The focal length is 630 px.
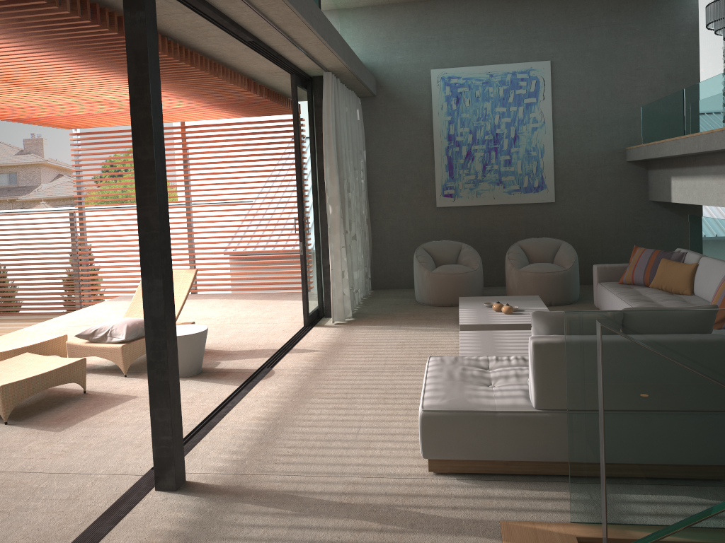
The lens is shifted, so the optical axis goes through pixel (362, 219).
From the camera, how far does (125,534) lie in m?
2.95

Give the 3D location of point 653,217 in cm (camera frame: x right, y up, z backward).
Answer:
(418, 2, -897)

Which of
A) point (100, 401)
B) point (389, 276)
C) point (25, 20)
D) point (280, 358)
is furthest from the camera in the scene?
point (389, 276)

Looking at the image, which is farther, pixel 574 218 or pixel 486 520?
pixel 574 218

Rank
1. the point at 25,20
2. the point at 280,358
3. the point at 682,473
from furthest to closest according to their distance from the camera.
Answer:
the point at 280,358, the point at 25,20, the point at 682,473

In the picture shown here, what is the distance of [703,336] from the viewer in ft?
8.97

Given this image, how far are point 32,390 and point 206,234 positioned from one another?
41.4ft

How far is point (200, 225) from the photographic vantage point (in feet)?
58.4

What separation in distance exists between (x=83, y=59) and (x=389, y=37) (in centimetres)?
520

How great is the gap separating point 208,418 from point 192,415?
17 cm

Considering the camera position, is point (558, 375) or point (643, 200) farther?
point (643, 200)

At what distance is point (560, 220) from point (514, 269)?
5.45ft

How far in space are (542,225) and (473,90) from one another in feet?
7.31

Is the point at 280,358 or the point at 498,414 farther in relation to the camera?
the point at 280,358

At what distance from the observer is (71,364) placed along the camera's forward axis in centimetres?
507

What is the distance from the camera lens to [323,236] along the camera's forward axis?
7.64m

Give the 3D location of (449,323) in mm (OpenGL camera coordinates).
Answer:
(979, -1181, -7065)

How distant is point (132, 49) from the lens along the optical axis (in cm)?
325

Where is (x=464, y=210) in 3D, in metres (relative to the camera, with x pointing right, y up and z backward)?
(1.52, 0.13, -9.37)

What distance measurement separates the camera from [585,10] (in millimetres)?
8948

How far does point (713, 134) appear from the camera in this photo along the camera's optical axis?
5.92 metres

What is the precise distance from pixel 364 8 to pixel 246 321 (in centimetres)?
496

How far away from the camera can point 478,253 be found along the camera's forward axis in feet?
30.7
